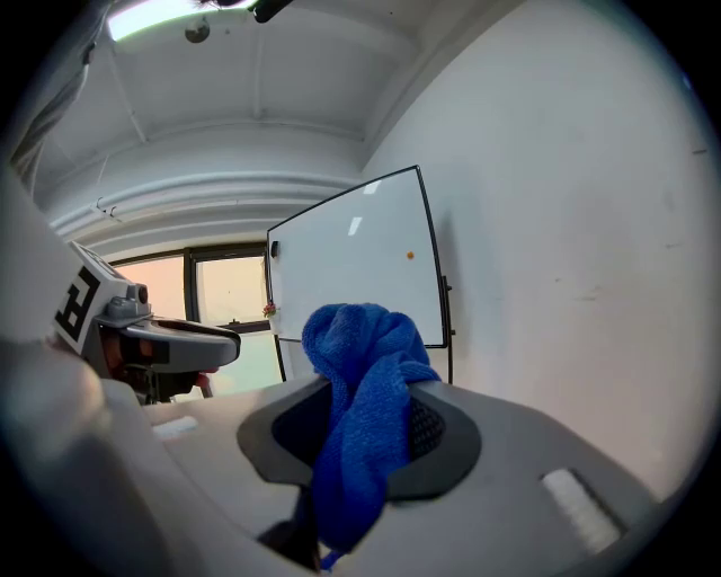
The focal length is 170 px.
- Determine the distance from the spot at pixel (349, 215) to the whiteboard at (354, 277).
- 36.1 cm
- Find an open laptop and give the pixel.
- not in frame
